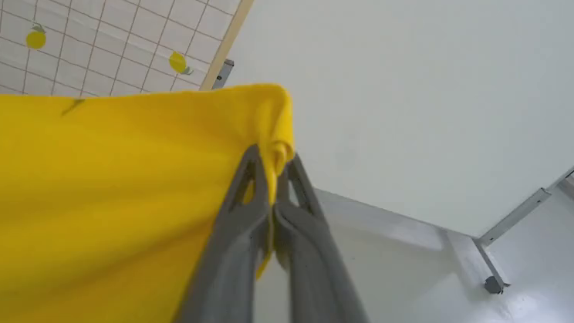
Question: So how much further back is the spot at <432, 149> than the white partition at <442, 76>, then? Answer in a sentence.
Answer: My estimate is 6.7 in.

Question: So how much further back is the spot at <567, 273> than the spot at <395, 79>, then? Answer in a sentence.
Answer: My estimate is 34.0 in.

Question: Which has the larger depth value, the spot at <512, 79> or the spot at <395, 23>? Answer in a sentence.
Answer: The spot at <512, 79> is the farther one.

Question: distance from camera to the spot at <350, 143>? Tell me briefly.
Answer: 43.1 in from the camera.

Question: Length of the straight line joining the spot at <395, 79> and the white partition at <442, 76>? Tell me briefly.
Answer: Somewhere around 4.8 in.

